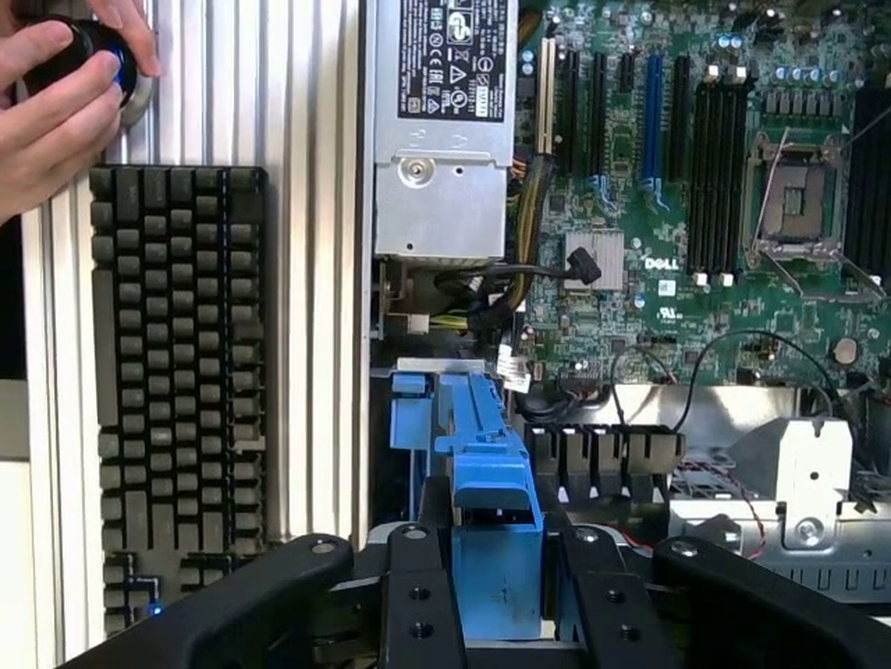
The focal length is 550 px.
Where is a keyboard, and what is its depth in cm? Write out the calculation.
Pixel: (177, 230)
Edge pixels: (98, 400), (263, 400)
Apparent size = 263 - 98 = 165 px
Real size ≈ 12.0 cm
Depth = focal length · real size / apparent size = 550 · 12.0 / 165 = 40.0 cm
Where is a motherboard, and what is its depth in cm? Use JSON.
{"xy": [719, 133], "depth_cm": 40.9}
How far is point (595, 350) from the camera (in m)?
0.42
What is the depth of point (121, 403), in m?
0.40
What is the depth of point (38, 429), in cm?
43.4
